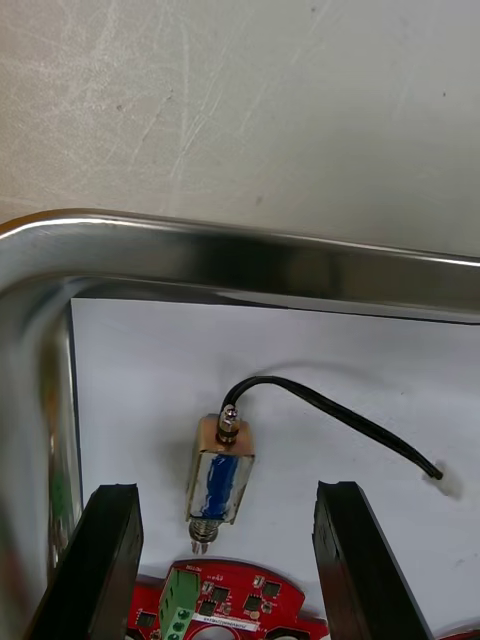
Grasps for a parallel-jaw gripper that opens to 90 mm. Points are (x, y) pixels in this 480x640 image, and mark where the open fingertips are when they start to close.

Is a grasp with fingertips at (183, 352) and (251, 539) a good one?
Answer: No

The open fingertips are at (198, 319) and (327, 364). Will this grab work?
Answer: No

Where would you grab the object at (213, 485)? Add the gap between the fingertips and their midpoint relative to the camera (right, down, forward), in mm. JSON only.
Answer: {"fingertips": [[157, 444], [281, 462]], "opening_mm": 39, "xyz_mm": [-3, 44, 121]}

